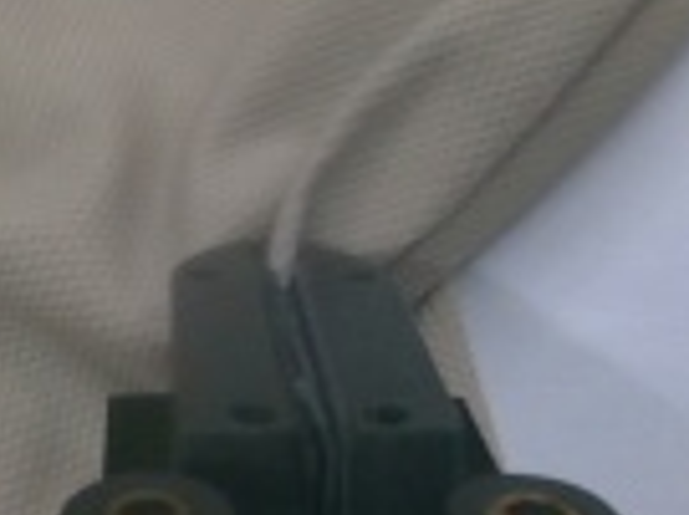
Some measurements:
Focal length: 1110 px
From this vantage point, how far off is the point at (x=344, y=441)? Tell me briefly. About 7.8 centimetres from the camera.
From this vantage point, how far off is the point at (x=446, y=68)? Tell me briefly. About 11.3 centimetres from the camera.
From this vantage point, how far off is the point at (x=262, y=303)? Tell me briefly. About 9.5 centimetres from the camera.
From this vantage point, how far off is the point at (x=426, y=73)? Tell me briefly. About 11.3 centimetres from the camera.
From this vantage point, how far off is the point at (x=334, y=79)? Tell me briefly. About 11.9 centimetres from the camera.
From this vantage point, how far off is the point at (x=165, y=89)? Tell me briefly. About 12.3 centimetres from the camera.
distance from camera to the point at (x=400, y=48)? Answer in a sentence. It's about 11.6 centimetres away.
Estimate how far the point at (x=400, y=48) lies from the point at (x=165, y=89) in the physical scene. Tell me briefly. roughly 2.6 centimetres
